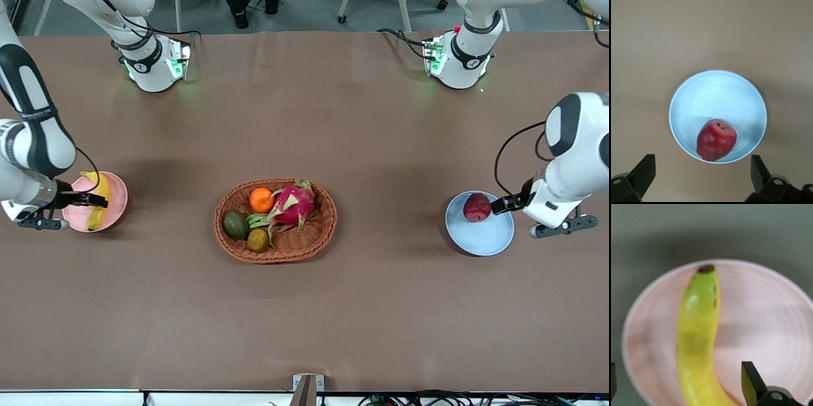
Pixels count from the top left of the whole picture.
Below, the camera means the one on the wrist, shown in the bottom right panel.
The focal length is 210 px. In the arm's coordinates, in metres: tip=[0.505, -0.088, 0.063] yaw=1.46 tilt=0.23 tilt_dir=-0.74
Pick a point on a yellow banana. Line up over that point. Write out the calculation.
Yellow banana: at (698, 341)
Where the gripper would land: (685, 342)
Error right in the image ≈ 0.012 m
Error up in the image ≈ 0.000 m
Image right, in the arm's axes = (cos(yaw), sin(yaw)) = (cos(1.46), sin(1.46)) = (0.111, 0.994)
Image up, in the arm's axes = (-sin(yaw), cos(yaw)) = (-0.994, 0.111)
Move = error right × image right + error up × image up = 0.012 × (0.111, 0.994) + 0.000 × (-0.994, 0.111) = (0.001, 0.012) m
Goal = tip + move = (0.505, -0.088) + (0.001, 0.012) = (0.506, -0.076) m
Distance to move = √(0.001² + 0.012²) = 0.012 m
Lined up before moving (within 0.02 m)? 0.012 < 0.02, so yes
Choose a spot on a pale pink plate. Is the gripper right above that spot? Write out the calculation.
Pale pink plate: at (774, 325)
Where the gripper would land: (685, 342)
Error right in the image ≈ 0.084 m
Error up in the image ≈ 0.007 m
Image right, in the arm's axes = (cos(yaw), sin(yaw)) = (cos(1.46), sin(1.46)) = (0.111, 0.994)
Image up, in the arm's axes = (-sin(yaw), cos(yaw)) = (-0.994, 0.111)
Move = error right × image right + error up × image up = 0.084 × (0.111, 0.994) + 0.007 × (-0.994, 0.111) = (0.002, 0.084) m
Goal = tip + move = (0.505, -0.088) + (0.002, 0.084) = (0.507, -0.004) m
Distance to move = √(0.002² + 0.084²) = 0.084 m
Lined up (within 0.02 m)? 0.084 ≥ 0.02, so no
